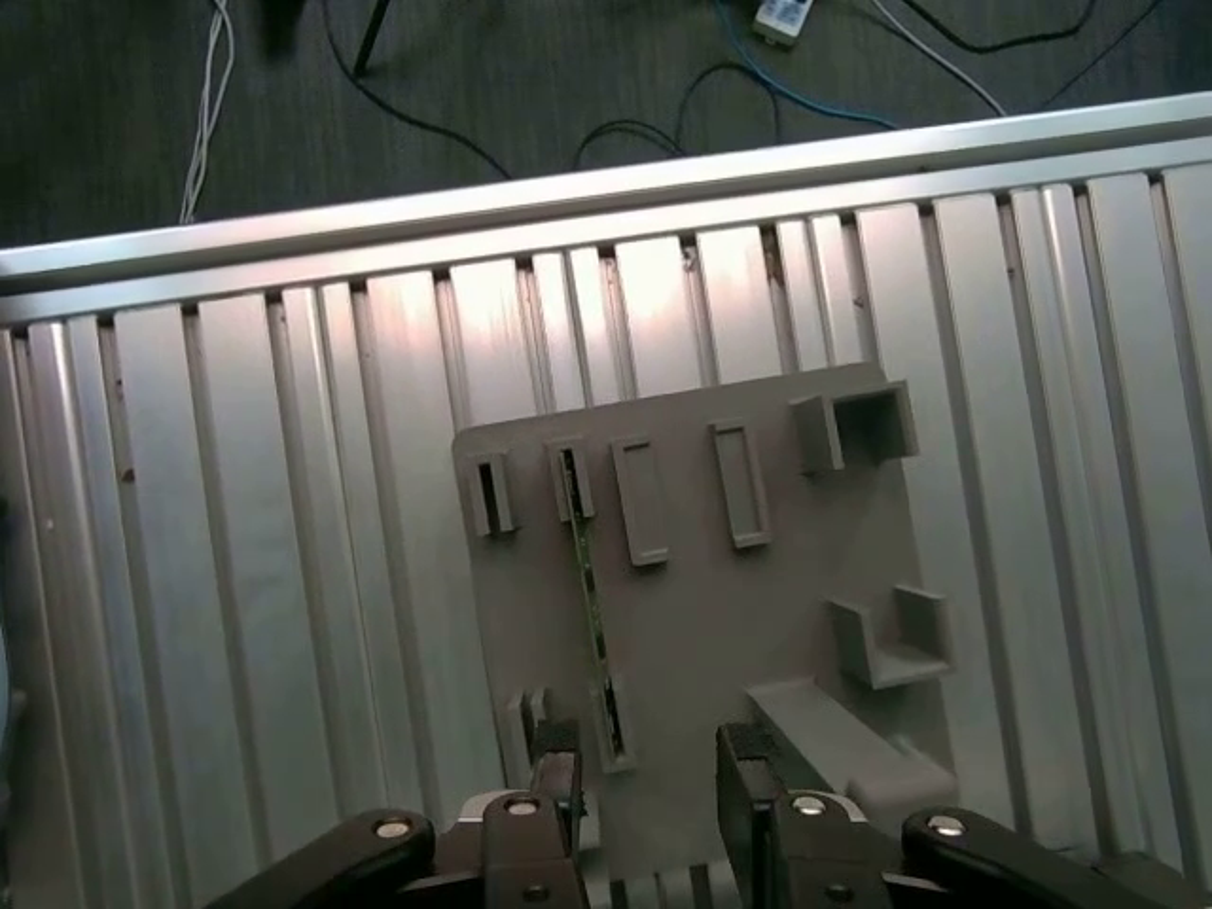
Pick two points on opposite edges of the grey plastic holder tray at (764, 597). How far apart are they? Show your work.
Physical span ~ 20.1 cm
Opposite edges: (488, 663), (923, 589)
Span in pixels = sqrt((923 - 488)**2 + (663 - 589)**2) = 441 px
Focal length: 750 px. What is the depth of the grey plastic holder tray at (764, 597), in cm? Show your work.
Depth = focal length * physical span / span in pixels = 750 * 20.1 / 441 = 34.2 cm
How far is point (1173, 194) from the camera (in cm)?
37.0
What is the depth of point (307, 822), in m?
0.343
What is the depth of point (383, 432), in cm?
35.5
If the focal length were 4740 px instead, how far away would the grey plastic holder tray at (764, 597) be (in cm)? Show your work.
Depth = focal length * physical span / span in pixels = 4740 * 20.1 / 441 = 216.0 cm
